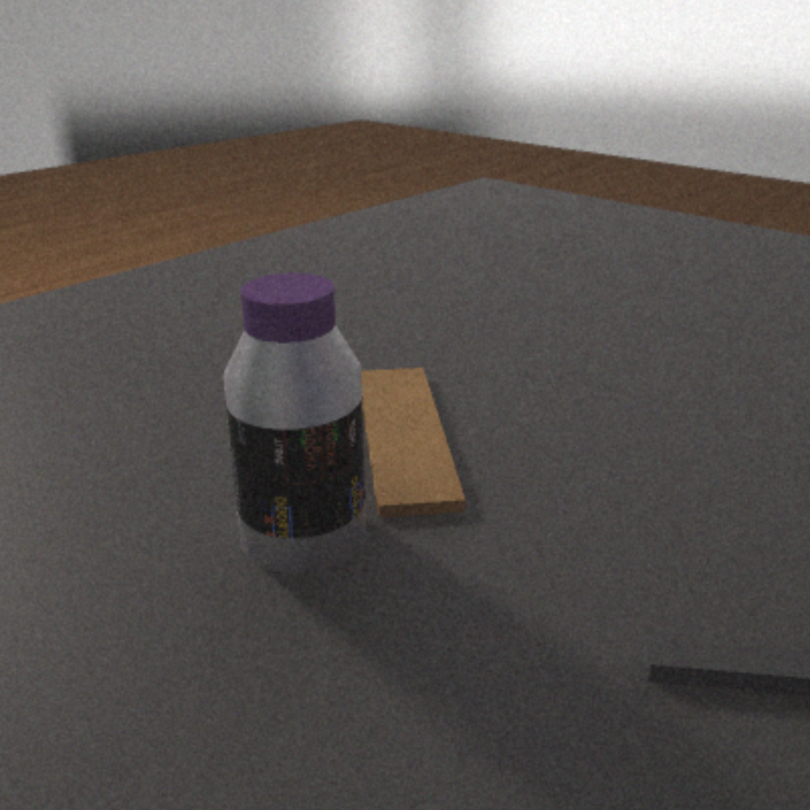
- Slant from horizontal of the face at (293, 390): 62 deg
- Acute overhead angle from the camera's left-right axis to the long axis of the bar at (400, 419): 83 deg
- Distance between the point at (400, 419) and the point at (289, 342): 12.6 cm
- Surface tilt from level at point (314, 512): 90 deg
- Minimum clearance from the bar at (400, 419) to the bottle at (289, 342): 0.6 cm
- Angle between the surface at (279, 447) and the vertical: 0 deg
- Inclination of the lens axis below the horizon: 28 deg
